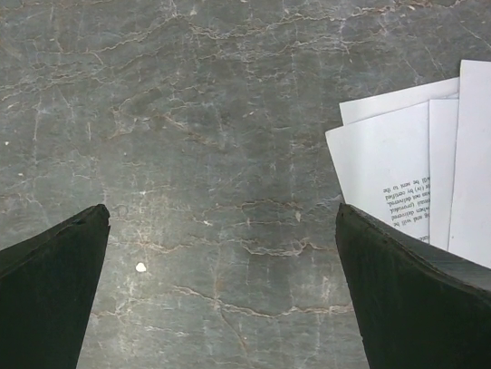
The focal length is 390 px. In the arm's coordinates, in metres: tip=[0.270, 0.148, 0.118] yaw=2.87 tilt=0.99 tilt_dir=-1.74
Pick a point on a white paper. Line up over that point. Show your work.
White paper: at (379, 148)
Where the gripper would land: (248, 210)
Offset right in the image ≈ 0.084 m
Offset up in the image ≈ 0.039 m
Image right, in the arm's axes = (cos(yaw), sin(yaw)) = (cos(2.87), sin(2.87)) = (-0.963, 0.268)
Image up, in the arm's axes = (-sin(yaw), cos(yaw)) = (-0.268, -0.963)
Move = offset right × image right + offset up × image up = 0.084 × (-0.963, 0.268) + 0.039 × (-0.268, -0.963) = (-0.091, -0.015) m
New position = tip + move = (0.270, 0.148) + (-0.091, -0.015) = (0.179, 0.133) m
Length of the move = √((-0.091)² + (-0.015)²) = 0.092 m
Already lined up (within 0.02 m)? 0.092 ≥ 0.02, so no
